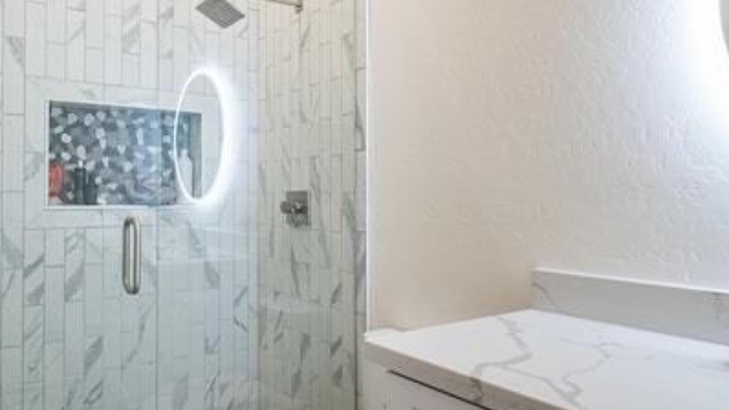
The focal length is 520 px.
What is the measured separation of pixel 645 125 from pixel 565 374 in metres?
0.62

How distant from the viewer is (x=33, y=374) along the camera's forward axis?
190 cm

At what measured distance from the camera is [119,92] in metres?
2.00

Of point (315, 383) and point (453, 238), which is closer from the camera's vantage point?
point (453, 238)

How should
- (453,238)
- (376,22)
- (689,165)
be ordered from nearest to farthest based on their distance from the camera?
(689,165), (453,238), (376,22)

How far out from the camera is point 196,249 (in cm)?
208

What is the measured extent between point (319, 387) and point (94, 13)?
69.1 inches

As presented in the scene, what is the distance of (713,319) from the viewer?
3.48ft

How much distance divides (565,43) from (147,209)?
155cm

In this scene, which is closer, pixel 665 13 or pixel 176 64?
pixel 665 13

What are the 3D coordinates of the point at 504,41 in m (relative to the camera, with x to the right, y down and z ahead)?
(0.37, -0.44, 1.44)

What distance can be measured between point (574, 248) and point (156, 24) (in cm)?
174

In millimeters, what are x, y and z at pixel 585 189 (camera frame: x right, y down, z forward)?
(503, -40, 1278)

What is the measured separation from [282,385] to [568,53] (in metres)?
1.66

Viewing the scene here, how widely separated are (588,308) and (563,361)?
40 centimetres

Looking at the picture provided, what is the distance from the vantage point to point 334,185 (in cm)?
201

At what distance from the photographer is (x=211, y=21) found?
2.05 m

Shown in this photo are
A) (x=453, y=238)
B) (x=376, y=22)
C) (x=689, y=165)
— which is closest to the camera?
(x=689, y=165)

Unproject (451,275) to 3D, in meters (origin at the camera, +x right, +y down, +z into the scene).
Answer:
(0.25, 0.21, 1.60)

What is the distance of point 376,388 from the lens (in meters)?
1.71

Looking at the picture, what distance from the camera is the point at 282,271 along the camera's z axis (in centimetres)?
216

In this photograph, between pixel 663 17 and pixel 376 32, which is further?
pixel 376 32

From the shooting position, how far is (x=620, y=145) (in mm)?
1216
